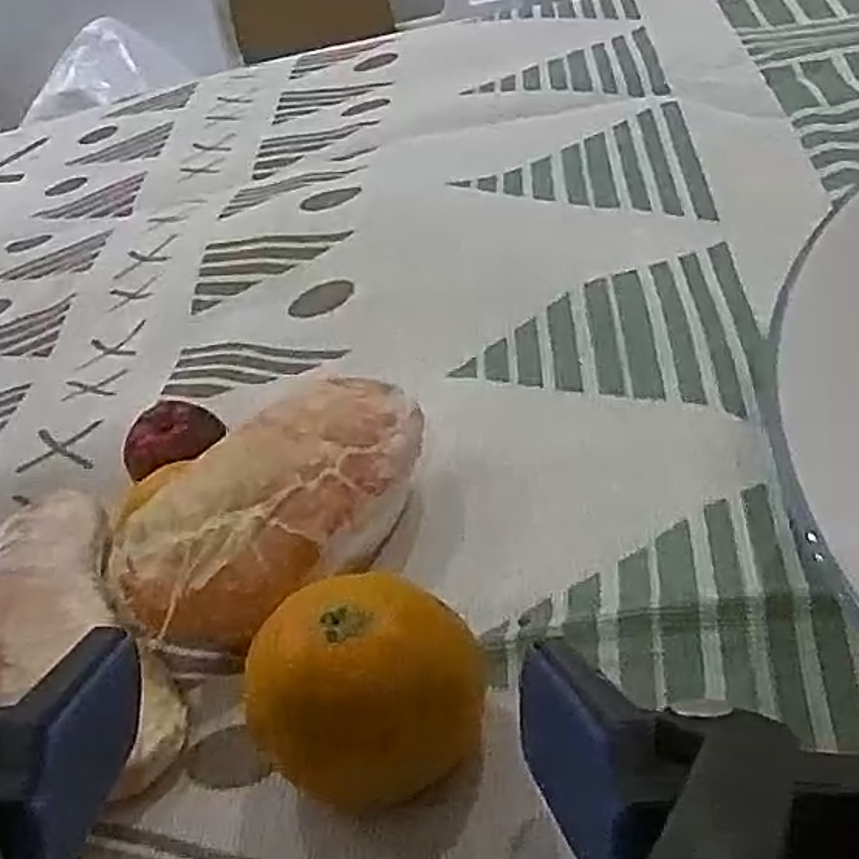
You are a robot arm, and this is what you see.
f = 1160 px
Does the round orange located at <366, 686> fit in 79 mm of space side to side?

yes

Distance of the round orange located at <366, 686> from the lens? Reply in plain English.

The camera sees the round orange located at <366, 686> at a depth of 16.9 cm.

